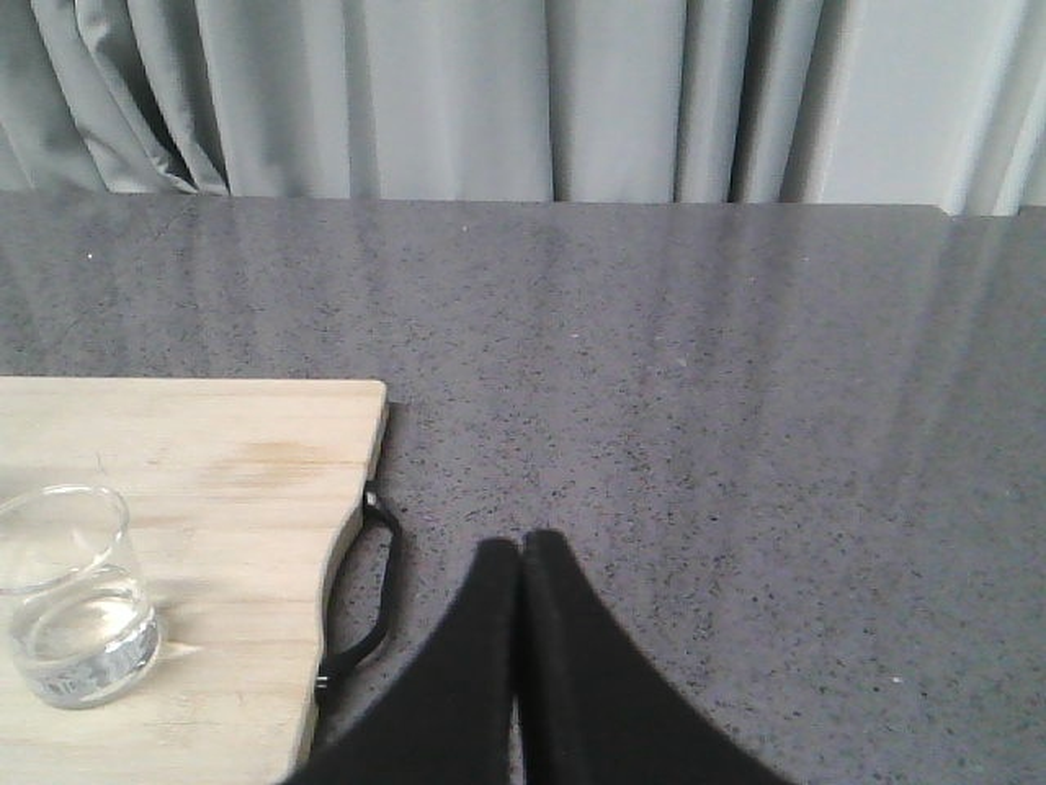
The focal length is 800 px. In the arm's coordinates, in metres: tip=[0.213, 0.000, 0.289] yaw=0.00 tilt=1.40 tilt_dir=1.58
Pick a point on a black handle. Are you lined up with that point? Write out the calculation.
Black handle: at (362, 596)
Going straight down, the gripper lands: below the picture
Gap right in the picture ≈ -0.075 m
Gap up in the picture ≈ 0.162 m
Picture right, in the arm's axes = (cos(yaw), sin(yaw)) = (cos(0.00), sin(0.00)) = (1.000, 0.000)
Picture up, in the arm's axes = (-sin(yaw), cos(yaw)) = (0.000, 1.000)
Move = gap right * picture right + gap up * picture up = -0.075 * (1.000, 0.000) + 0.162 * (0.000, 1.000) = (-0.075, 0.162) m
Target = tip + move = (0.213, 0.000) + (-0.075, 0.162) = (0.138, 0.162) m
Length of the move = sqrt((-0.075)^2 + 0.162^2) = 0.179 m
Lined up (within 0.02 m)? 0.179 >= 0.02, so no
